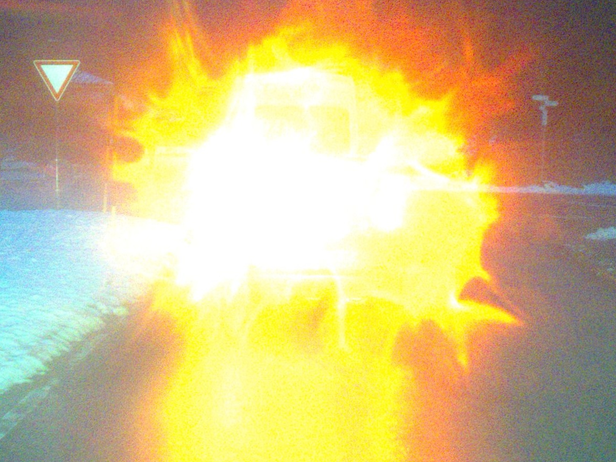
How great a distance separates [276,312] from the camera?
15812 mm

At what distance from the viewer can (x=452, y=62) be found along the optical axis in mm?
68785

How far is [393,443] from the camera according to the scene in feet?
32.8

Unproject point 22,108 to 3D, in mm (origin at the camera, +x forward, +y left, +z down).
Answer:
(32592, 5103, -2174)

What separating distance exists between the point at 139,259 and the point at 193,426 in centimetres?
1154

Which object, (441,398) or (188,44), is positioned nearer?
(441,398)

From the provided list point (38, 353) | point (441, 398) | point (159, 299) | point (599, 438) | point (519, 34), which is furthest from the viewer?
point (519, 34)

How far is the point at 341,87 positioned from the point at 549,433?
59.0 feet

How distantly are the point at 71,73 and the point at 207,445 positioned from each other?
78.3ft

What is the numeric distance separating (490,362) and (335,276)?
213 cm

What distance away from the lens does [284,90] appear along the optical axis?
92.1ft

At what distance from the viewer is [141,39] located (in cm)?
3330

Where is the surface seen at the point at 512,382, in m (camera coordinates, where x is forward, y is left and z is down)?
(12.75, -1.43, 1.05)

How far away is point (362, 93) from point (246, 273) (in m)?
12.7

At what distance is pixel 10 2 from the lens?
32.8 metres

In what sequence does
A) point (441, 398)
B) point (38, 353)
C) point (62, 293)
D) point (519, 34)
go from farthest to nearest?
1. point (519, 34)
2. point (62, 293)
3. point (38, 353)
4. point (441, 398)

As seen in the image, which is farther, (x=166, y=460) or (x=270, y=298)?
(x=270, y=298)

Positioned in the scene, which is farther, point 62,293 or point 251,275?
point 62,293

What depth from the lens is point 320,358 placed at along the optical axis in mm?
15718

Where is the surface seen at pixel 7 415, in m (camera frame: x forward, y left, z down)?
(10.78, 1.78, 1.08)

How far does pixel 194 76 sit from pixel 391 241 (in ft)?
59.3

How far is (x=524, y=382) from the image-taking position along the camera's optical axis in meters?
12.7

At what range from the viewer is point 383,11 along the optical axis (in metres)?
71.5
